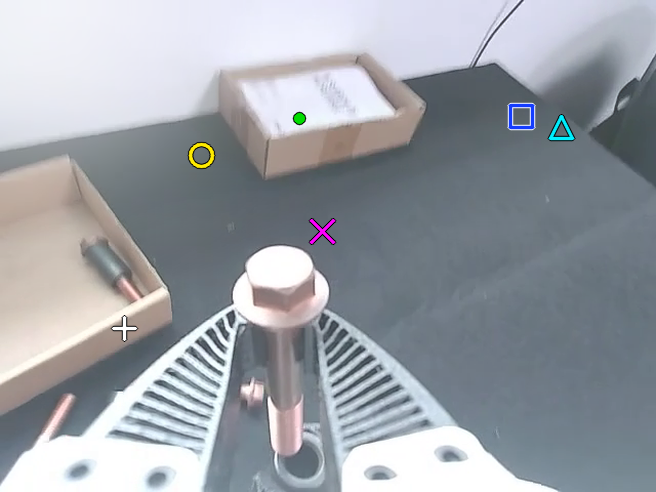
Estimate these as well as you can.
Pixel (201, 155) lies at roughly 42.5 cm from the camera.
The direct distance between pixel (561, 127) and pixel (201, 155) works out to 44.2 cm.
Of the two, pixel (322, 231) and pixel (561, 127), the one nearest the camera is pixel (322, 231).
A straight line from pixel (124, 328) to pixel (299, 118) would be 26.9 cm long.
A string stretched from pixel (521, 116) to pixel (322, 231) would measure 33.5 cm.
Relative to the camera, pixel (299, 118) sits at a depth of 47.1 cm.
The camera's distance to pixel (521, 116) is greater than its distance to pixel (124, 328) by 27.4 cm.
